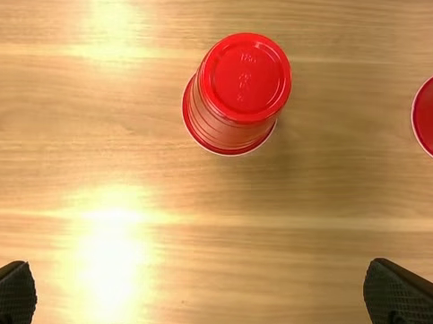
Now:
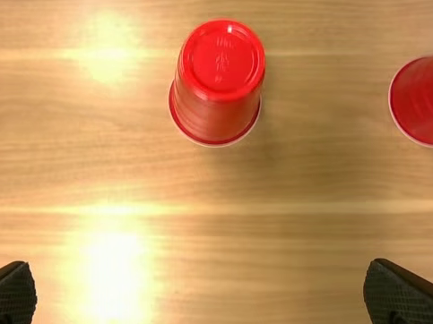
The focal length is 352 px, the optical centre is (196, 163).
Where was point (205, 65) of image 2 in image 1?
[227, 82]
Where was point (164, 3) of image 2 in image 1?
out of view
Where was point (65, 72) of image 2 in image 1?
[75, 71]
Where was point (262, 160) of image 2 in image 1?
[276, 172]
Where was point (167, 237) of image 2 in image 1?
[175, 246]
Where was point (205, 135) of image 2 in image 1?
[219, 144]
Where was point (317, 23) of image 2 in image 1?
[342, 29]
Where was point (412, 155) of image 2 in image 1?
[431, 173]
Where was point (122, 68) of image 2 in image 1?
[134, 68]
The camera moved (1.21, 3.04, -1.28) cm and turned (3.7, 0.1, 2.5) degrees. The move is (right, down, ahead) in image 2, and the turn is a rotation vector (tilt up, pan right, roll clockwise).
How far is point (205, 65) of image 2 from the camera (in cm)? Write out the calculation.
In image 1: (227, 82)
Lens distortion: small
Without the rotation = (227, 82) rotated by (-3.7, -0.1, -2.5) degrees = (223, 104)
Parallax in y = 104 − 65 = 39 px
Pixels from centre = 104 − 163 = -59 px
Depth = (focal length × move down − pixels from centre × move ahead) / parallax = (352 × 3.04 − (-59) × (-1.28)) / 39 = (1070.08 − 75.52) / 39 = 994.56 / 39 = 25.5 cm
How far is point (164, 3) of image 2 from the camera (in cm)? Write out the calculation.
In image 1: out of view, so can't triangulate
Depth by eye ≈ 37.2 cm
